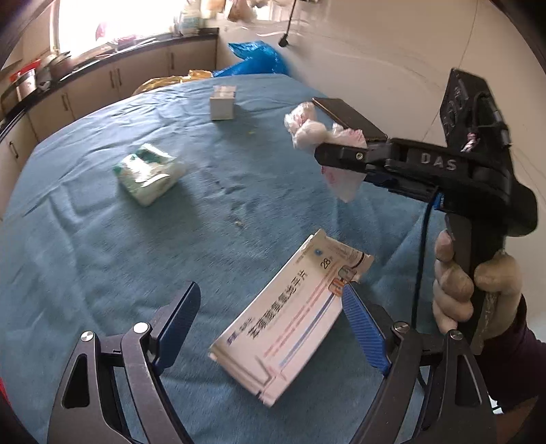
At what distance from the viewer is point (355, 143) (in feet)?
0.471

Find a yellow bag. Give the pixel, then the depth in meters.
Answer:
(163, 81), 0.636 meters

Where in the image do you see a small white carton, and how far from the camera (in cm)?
(223, 102), 25.3 cm

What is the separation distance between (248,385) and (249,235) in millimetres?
112

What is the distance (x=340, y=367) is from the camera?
0.379ft

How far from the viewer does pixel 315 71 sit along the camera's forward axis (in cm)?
52.8

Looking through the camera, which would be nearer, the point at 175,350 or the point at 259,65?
the point at 175,350

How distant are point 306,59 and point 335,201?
24.42 inches

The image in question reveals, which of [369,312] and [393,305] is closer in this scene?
[369,312]

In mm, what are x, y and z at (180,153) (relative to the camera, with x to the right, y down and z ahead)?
(-107, -87, 219)

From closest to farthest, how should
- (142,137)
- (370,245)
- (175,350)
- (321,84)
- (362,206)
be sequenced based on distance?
1. (175,350)
2. (370,245)
3. (362,206)
4. (142,137)
5. (321,84)

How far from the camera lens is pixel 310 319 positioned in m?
0.122

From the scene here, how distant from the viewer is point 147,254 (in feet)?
0.475

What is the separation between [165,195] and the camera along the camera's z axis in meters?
0.181

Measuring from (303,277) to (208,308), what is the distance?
6.8 cm

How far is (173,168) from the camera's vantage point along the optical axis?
6.98 inches

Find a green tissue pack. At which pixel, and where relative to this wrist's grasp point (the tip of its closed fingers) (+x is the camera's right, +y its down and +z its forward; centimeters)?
(147, 172), offset (-11.7, -8.6, 3.8)

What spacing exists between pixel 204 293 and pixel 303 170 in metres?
0.165

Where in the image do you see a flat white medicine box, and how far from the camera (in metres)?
[290, 317], 0.121 metres

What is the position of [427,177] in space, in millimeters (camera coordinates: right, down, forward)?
(88, -28, 92)

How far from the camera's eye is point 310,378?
110 mm
